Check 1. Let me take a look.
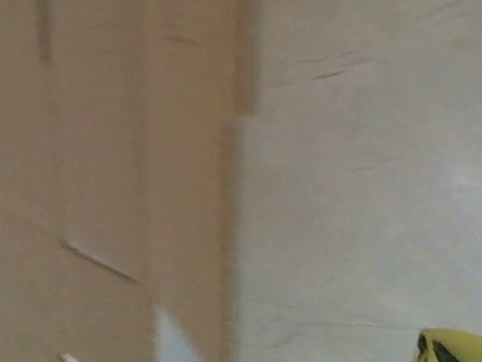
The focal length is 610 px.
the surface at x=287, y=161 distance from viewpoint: 0.179 meters.
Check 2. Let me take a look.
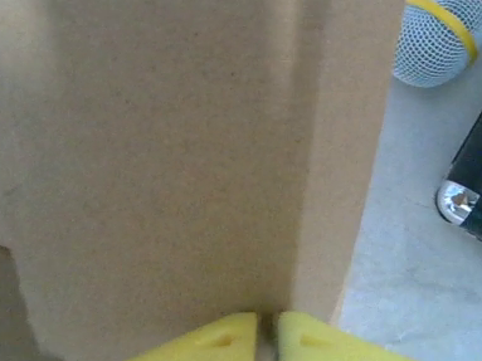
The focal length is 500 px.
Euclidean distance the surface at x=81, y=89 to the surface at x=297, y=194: 0.039 meters.
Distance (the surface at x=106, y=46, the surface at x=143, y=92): 0.009 meters.
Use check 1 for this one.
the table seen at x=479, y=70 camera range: 0.125 meters.
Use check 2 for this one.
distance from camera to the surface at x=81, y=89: 0.081 meters.
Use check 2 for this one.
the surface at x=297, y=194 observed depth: 0.077 meters.
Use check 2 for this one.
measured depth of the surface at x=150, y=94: 0.076 meters.
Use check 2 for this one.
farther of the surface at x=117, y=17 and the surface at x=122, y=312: The surface at x=122, y=312.
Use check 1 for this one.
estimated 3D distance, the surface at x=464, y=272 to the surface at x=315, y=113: 0.055 meters.
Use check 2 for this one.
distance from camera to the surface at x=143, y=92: 0.076 meters.
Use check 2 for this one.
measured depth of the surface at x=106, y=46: 0.075 meters.
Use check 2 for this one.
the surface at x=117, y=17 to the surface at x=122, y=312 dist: 0.063 meters.
